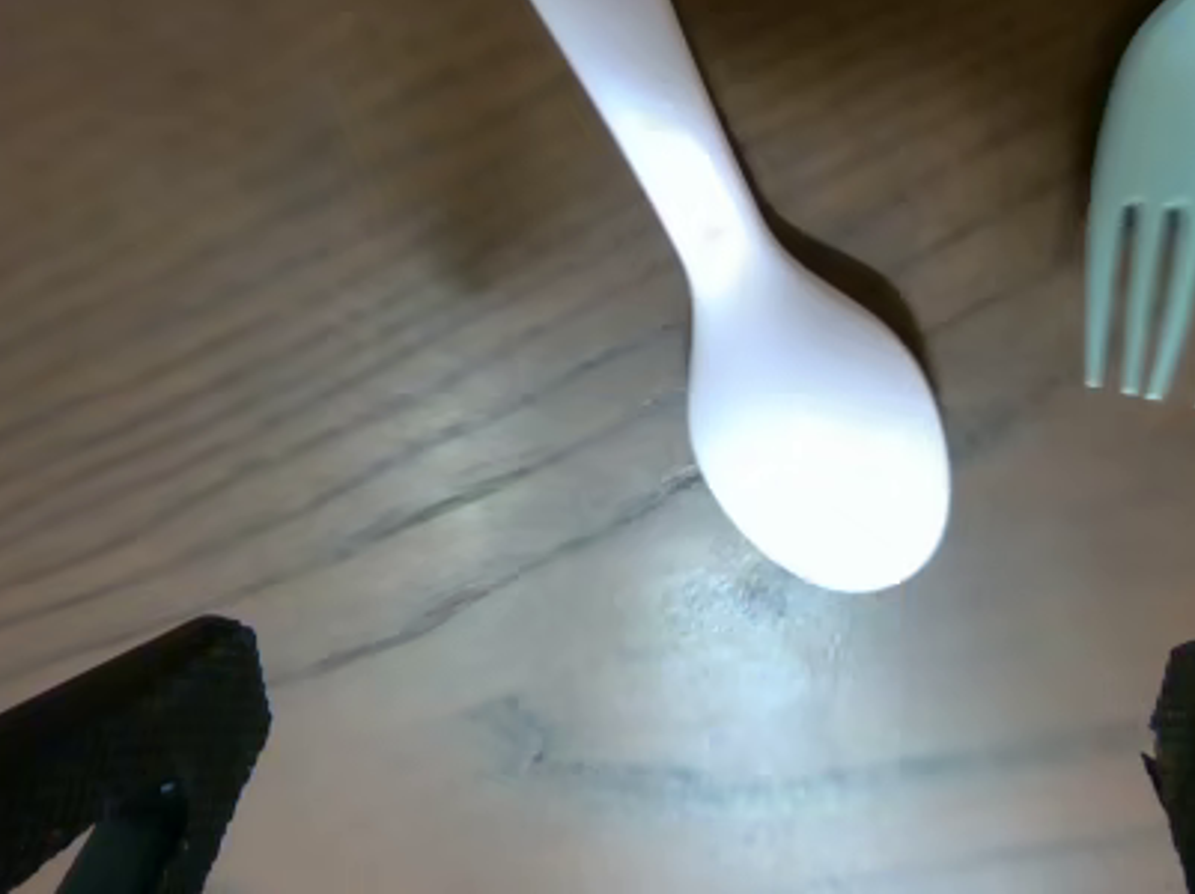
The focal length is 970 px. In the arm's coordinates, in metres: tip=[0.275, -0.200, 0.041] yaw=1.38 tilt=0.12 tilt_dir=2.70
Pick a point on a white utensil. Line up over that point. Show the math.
White utensil: pixel (818, 442)
Where the gripper would land: (691, 478)
Gap right in the image ≈ 0.018 m
Gap up in the image ≈ 0.009 m
Image right, in the arm's axes = (cos(yaw), sin(yaw)) = (cos(1.38), sin(1.38)) = (0.190, 0.982)
Image up, in the arm's axes = (-sin(yaw), cos(yaw)) = (-0.982, 0.190)
Move = gap right × image right + gap up × image up = 0.018 × (0.190, 0.982) + 0.009 × (-0.982, 0.190) = (-0.005, 0.019) m
Target = tip + move = (0.275, -0.200) + (-0.005, 0.019) = (0.270, -0.181) m
Length of the move = √((-0.005)² + 0.019²) = 0.01965 m
Lined up before the move (within 0.02 m)? 0.01965 < 0.02, so yes
